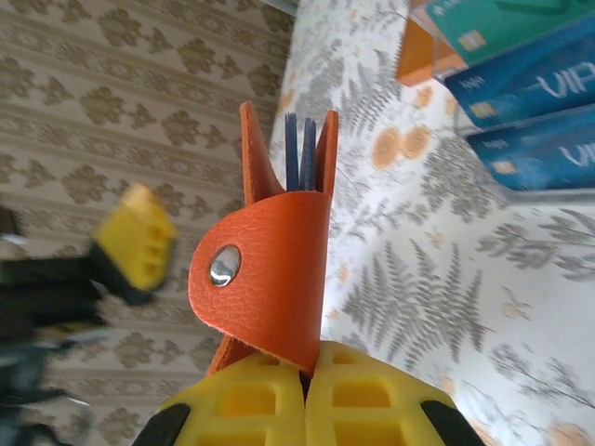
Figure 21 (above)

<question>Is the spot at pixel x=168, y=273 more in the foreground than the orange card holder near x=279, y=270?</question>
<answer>nope</answer>
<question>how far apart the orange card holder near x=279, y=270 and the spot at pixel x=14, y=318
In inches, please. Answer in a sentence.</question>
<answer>A string stretched from the orange card holder near x=279, y=270 to the spot at pixel x=14, y=318 would measure 7.2 inches.</answer>
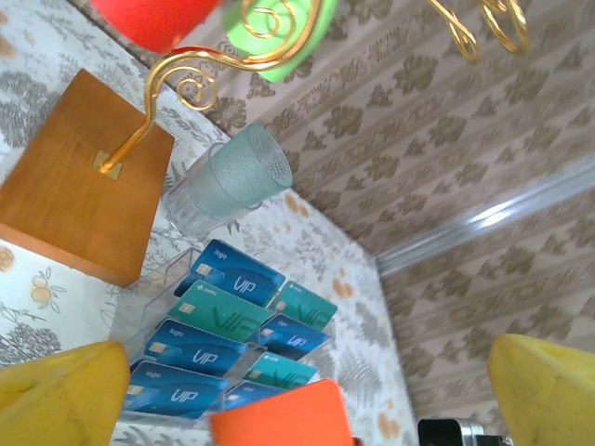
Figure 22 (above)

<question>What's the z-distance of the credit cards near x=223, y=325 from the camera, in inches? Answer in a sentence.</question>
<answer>The range from the camera to the credit cards near x=223, y=325 is 12.2 inches.</answer>
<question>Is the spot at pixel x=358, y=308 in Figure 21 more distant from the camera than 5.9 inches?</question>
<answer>yep</answer>
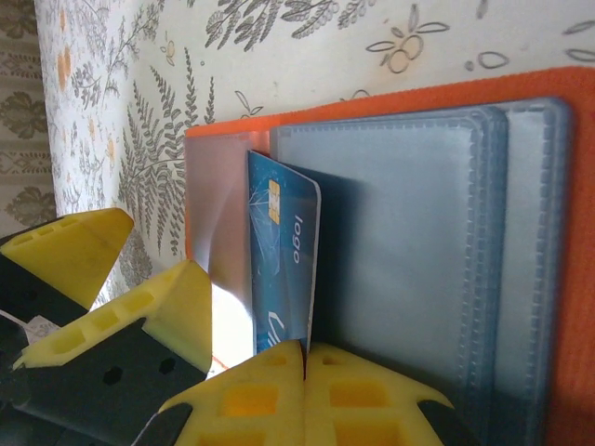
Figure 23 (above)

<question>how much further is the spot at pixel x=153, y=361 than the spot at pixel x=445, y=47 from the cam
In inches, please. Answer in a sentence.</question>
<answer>The spot at pixel x=153, y=361 sits deeper in the scene than the spot at pixel x=445, y=47, by 1.9 inches.</answer>
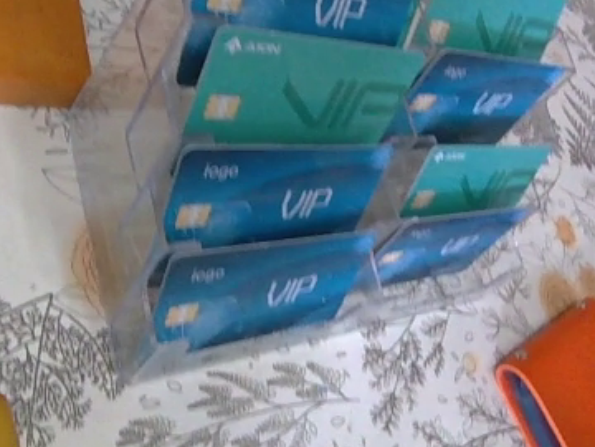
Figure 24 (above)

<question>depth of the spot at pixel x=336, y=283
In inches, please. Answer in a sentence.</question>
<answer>The range from the camera to the spot at pixel x=336, y=283 is 9.9 inches.</answer>
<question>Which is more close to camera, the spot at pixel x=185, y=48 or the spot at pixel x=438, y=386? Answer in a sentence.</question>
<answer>Measured from the camera, the closer of the spot at pixel x=185, y=48 and the spot at pixel x=438, y=386 is the spot at pixel x=185, y=48.</answer>
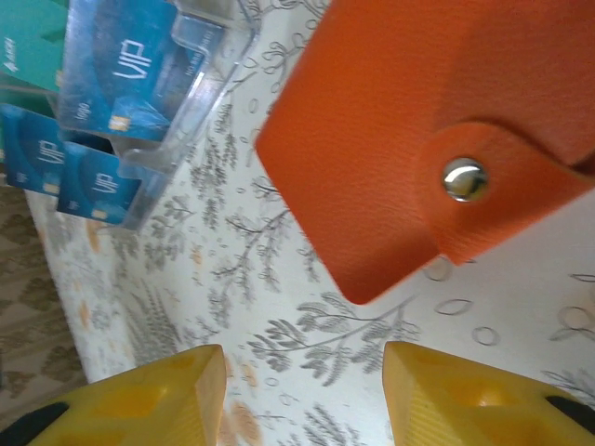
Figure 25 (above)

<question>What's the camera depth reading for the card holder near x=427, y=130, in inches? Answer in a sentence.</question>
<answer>The card holder near x=427, y=130 lies at roughly 3.3 inches from the camera.</answer>
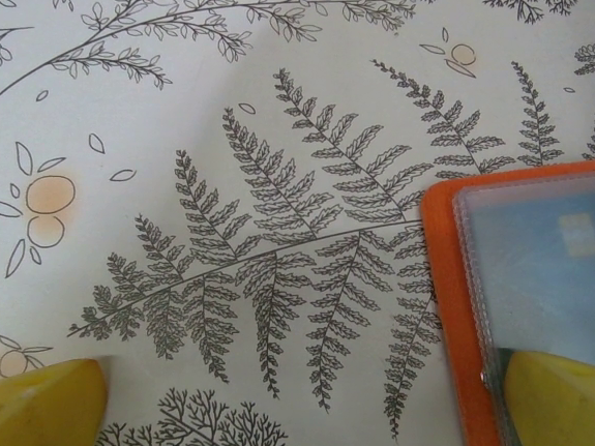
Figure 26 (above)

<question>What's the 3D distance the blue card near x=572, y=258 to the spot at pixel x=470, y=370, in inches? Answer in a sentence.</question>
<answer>Measured in 3D, the distance from the blue card near x=572, y=258 to the spot at pixel x=470, y=370 is 1.5 inches.</answer>
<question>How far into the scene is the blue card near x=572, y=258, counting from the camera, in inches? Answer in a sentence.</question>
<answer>The blue card near x=572, y=258 sits 4.0 inches from the camera.</answer>
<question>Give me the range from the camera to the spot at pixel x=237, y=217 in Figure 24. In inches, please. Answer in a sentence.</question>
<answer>The depth at the spot at pixel x=237, y=217 in Figure 24 is 8.3 inches.</answer>
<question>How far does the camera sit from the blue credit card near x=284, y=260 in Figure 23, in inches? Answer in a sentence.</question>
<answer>The blue credit card near x=284, y=260 in Figure 23 appears at a camera distance of 3.9 inches.</answer>
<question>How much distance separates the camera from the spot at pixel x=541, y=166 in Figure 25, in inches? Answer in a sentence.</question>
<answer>The estimated depth of the spot at pixel x=541, y=166 in Figure 25 from the camera is 2.7 inches.</answer>
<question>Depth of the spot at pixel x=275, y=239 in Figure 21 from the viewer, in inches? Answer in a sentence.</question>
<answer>The estimated depth of the spot at pixel x=275, y=239 in Figure 21 from the camera is 3.1 inches.</answer>
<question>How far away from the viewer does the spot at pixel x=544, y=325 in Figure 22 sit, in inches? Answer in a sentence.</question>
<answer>The distance from the camera to the spot at pixel x=544, y=325 in Figure 22 is 26.5 inches.</answer>
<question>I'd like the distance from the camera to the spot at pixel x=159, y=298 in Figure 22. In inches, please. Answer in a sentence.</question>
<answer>In camera coordinates, the spot at pixel x=159, y=298 in Figure 22 has a depth of 10.8 inches.</answer>
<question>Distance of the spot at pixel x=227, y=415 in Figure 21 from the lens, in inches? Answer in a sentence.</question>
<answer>In camera coordinates, the spot at pixel x=227, y=415 in Figure 21 has a depth of 2.5 inches.</answer>
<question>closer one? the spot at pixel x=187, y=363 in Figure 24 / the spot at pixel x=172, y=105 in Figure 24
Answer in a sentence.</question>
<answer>In the comparison between the spot at pixel x=187, y=363 in Figure 24 and the spot at pixel x=172, y=105 in Figure 24, the closer to the camera is the spot at pixel x=172, y=105 in Figure 24.</answer>
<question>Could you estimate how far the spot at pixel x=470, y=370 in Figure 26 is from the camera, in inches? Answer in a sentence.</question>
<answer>The depth of the spot at pixel x=470, y=370 in Figure 26 is 3.9 inches.</answer>
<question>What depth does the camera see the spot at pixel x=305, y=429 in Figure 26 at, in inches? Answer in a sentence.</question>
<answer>The camera is separated from the spot at pixel x=305, y=429 in Figure 26 by 3.8 inches.</answer>
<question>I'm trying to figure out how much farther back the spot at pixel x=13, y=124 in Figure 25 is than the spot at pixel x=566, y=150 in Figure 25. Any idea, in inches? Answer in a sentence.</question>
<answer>Relative to the spot at pixel x=566, y=150 in Figure 25, the spot at pixel x=13, y=124 in Figure 25 is further back by 4.9 inches.</answer>
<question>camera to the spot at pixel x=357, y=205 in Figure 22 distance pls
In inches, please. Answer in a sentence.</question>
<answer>Measured from the camera, the spot at pixel x=357, y=205 in Figure 22 is 31.0 inches away.</answer>
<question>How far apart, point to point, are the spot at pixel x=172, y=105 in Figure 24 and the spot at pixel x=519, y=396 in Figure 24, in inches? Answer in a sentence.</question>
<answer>The distance of the spot at pixel x=172, y=105 in Figure 24 from the spot at pixel x=519, y=396 in Figure 24 is about 9.1 inches.</answer>
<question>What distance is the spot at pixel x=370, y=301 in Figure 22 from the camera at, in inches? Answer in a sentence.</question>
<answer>From where the picture was taken, the spot at pixel x=370, y=301 in Figure 22 is about 30.7 inches away.</answer>
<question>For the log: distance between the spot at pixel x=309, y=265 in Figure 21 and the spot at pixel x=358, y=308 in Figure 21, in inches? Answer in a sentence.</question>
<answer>The distance from the spot at pixel x=309, y=265 in Figure 21 to the spot at pixel x=358, y=308 in Figure 21 is 10.8 inches.</answer>
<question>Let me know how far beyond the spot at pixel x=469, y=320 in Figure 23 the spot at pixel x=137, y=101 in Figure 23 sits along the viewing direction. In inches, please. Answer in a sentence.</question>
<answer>The depth of the spot at pixel x=137, y=101 in Figure 23 minus the depth of the spot at pixel x=469, y=320 in Figure 23 comes out to 5.7 inches.</answer>
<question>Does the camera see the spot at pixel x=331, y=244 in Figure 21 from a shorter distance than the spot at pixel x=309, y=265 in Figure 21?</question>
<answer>nope</answer>
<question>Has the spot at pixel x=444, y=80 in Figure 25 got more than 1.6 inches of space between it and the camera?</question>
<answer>yep</answer>
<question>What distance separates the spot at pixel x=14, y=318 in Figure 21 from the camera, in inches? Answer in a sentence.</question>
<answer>The camera is separated from the spot at pixel x=14, y=318 in Figure 21 by 7.2 inches.</answer>
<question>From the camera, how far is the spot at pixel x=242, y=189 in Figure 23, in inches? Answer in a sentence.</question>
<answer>The spot at pixel x=242, y=189 in Figure 23 appears at a camera distance of 4.8 inches.</answer>
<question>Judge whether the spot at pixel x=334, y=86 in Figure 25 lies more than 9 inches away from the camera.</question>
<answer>nope</answer>
